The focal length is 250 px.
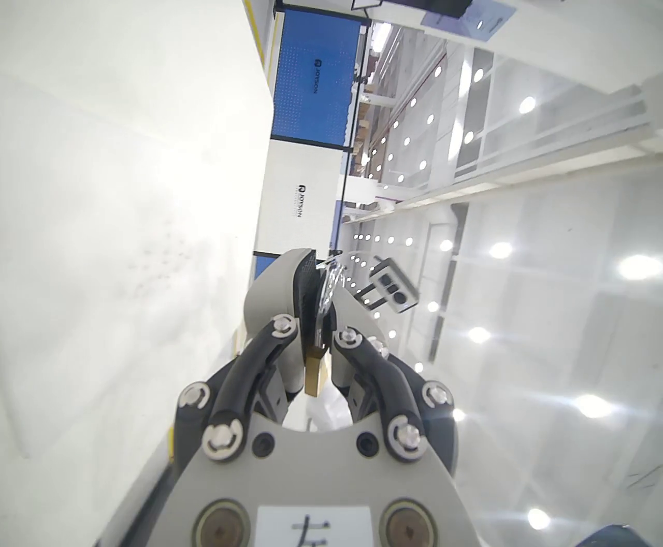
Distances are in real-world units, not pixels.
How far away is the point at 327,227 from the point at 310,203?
375 mm

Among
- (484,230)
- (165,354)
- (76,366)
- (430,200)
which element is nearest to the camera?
(76,366)

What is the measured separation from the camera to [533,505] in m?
3.01

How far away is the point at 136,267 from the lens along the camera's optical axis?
0.692 ft

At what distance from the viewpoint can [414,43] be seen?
4.96m

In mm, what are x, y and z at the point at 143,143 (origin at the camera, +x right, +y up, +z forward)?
(-142, 105, 189)

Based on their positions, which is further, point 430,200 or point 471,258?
point 430,200

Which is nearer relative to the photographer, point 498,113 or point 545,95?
point 545,95

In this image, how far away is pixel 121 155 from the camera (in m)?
0.17

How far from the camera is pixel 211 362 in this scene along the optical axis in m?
0.50

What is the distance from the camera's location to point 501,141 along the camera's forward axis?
3617mm

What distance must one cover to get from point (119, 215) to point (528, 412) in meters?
4.74

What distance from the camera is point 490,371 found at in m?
3.81

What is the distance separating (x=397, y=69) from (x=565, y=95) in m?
3.77

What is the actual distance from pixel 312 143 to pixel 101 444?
338.4 cm

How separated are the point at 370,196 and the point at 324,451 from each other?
552.7 cm

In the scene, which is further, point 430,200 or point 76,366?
point 430,200

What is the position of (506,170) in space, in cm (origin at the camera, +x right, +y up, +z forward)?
(259.7, 146.9, 336.3)

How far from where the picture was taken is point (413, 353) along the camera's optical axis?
17.744ft

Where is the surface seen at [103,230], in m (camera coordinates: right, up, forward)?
(-0.154, 0.031, 0.167)

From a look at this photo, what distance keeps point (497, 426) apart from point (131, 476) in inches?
194.02

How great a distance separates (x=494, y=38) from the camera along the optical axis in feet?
7.64

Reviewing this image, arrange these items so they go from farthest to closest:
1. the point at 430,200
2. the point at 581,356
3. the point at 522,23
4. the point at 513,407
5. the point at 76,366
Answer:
1. the point at 430,200
2. the point at 513,407
3. the point at 581,356
4. the point at 522,23
5. the point at 76,366
